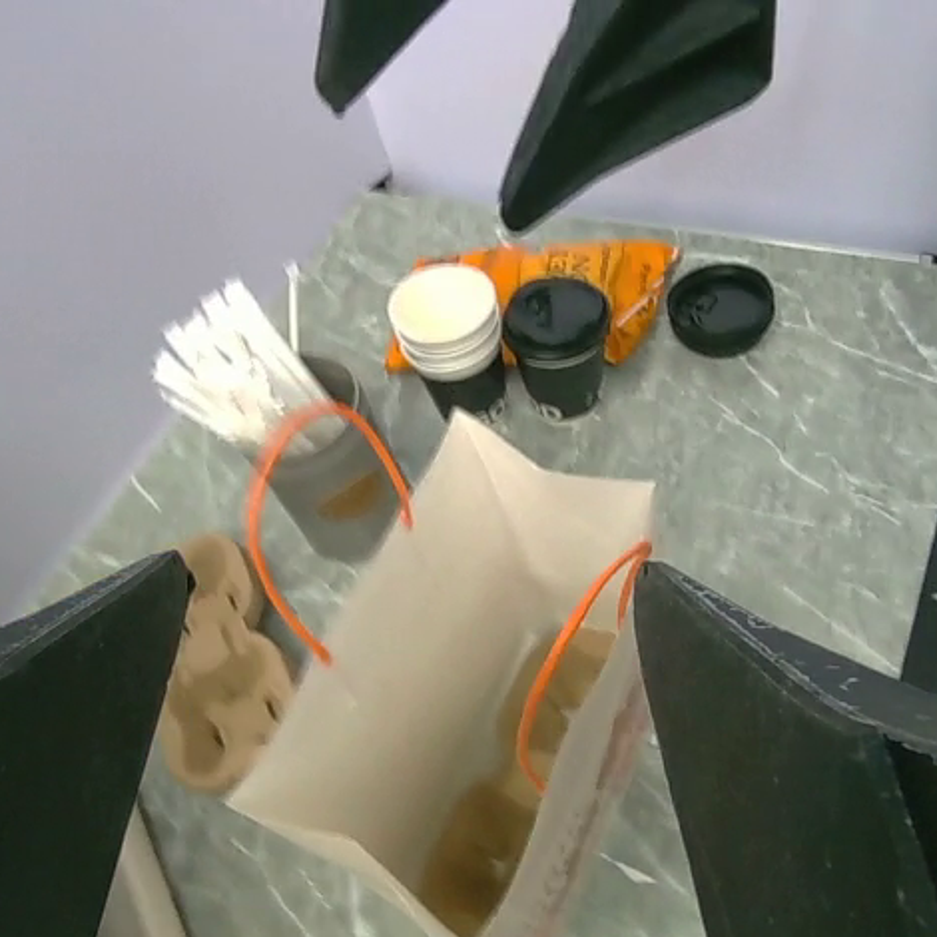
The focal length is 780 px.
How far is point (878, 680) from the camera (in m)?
0.089
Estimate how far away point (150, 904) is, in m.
0.531
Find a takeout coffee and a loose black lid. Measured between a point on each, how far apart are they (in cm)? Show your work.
Takeout coffee: pixel (559, 349), depth ≈ 61.7 cm
Loose black lid: pixel (720, 308), depth ≈ 71.7 cm
Difference across the image ≈ 17.4 cm
Depth difference = 71.7 − 61.7 = 10.0 cm
Straight-line distance = √(difference across the image² + depth difference²) = √(17.4² + 10.0²) = 20.1 cm
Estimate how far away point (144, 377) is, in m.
0.798
